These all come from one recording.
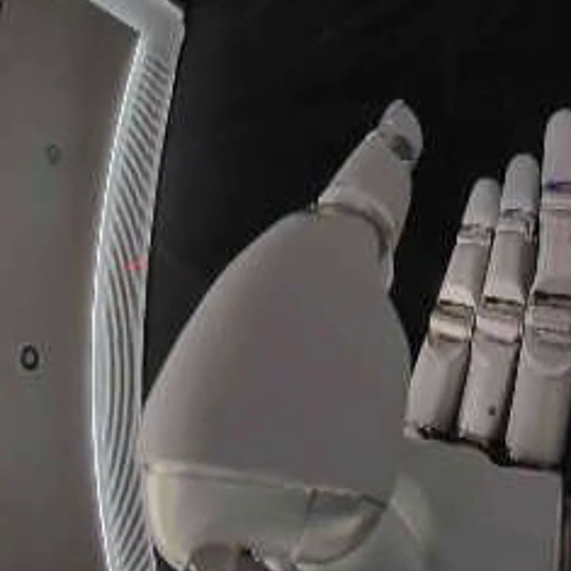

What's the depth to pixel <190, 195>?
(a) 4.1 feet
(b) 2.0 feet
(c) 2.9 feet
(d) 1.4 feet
(a)
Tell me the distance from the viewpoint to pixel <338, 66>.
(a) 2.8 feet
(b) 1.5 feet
(a)
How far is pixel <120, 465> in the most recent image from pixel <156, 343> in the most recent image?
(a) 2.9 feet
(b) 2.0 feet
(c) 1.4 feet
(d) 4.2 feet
(c)
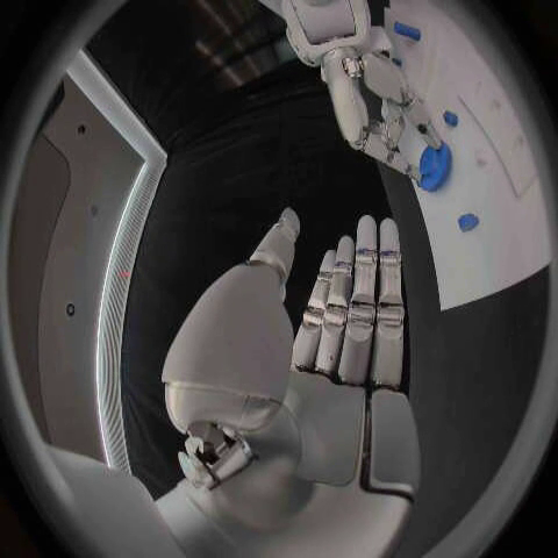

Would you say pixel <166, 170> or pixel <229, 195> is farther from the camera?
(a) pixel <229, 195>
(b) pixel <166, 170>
(b)
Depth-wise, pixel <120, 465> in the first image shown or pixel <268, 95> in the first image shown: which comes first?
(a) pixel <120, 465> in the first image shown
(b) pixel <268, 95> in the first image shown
(b)
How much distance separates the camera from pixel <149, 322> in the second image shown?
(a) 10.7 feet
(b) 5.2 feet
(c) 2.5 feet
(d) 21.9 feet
(c)
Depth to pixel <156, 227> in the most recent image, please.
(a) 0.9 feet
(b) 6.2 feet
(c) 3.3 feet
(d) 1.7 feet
(c)
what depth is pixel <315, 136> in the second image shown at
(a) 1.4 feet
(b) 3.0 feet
(b)
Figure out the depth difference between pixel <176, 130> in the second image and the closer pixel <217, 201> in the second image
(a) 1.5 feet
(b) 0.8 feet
(b)
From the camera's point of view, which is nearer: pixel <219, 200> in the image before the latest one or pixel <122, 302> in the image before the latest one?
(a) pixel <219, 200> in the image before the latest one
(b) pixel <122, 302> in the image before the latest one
(a)
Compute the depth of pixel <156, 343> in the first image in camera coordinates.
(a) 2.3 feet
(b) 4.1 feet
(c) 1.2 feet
(b)
